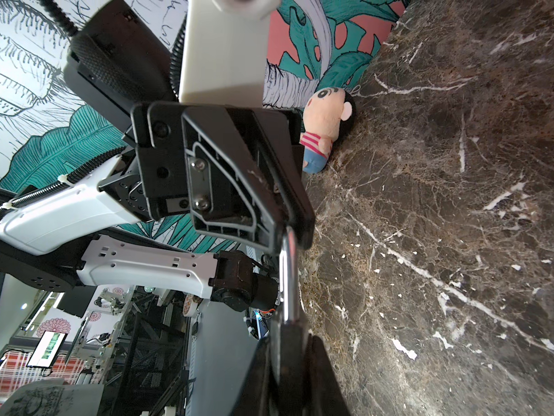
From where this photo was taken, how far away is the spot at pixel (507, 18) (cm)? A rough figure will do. It's about 31 cm away.
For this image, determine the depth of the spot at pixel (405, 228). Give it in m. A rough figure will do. About 0.31 m.
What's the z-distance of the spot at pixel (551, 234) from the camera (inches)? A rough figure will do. 8 in from the camera.
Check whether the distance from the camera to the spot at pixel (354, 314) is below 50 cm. yes
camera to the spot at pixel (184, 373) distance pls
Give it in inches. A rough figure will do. About 29 in from the camera.
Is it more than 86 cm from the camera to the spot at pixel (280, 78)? no
